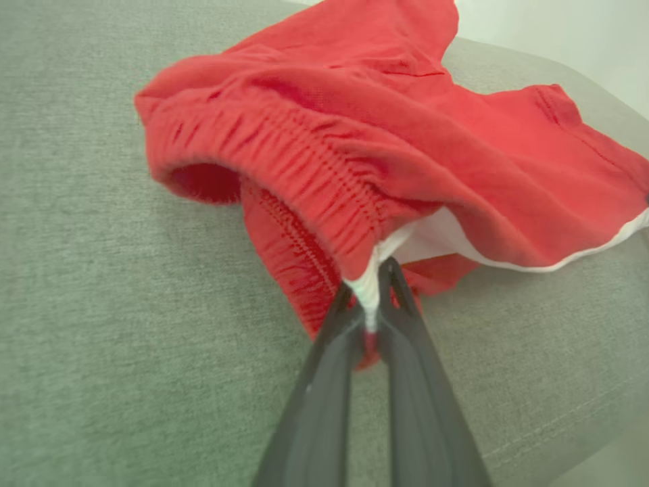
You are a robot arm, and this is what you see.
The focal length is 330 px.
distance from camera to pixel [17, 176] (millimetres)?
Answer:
143 mm
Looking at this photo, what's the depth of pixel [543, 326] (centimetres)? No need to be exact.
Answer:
16 cm
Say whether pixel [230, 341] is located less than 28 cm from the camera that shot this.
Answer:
yes
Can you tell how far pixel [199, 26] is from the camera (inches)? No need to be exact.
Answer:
10 in
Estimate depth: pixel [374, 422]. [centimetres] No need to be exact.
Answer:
12 cm
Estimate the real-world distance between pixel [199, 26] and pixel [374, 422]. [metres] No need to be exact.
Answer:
0.28 m
